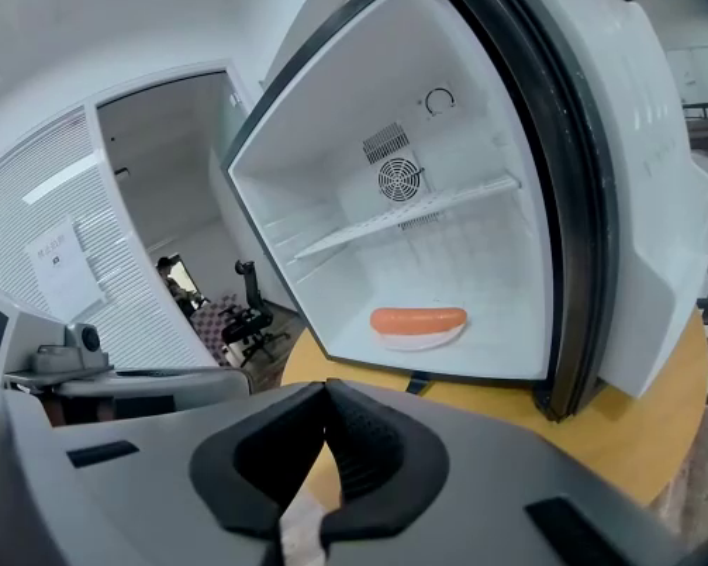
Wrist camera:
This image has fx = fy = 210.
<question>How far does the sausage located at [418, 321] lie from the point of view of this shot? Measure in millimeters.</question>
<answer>~359mm</answer>
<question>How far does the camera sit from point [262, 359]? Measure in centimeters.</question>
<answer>~213.9cm</answer>
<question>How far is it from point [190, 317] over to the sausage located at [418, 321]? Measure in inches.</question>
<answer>~106.1in</answer>
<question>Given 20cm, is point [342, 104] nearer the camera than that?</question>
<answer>Nope</answer>
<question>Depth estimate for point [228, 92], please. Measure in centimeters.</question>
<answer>~100.4cm</answer>
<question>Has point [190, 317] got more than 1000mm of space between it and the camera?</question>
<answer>Yep</answer>
